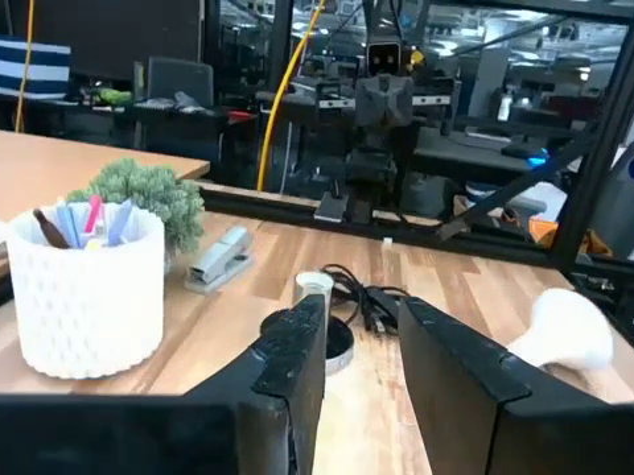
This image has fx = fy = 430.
Between the point at (354,421) and the point at (449,420), the greater distance from the camera belongs to the point at (354,421).
The estimated depth of the point at (128,342) from the camera is 14 inches.
Measured from the camera, the farther of the point at (102,102) and the point at (31,172) is the point at (102,102).
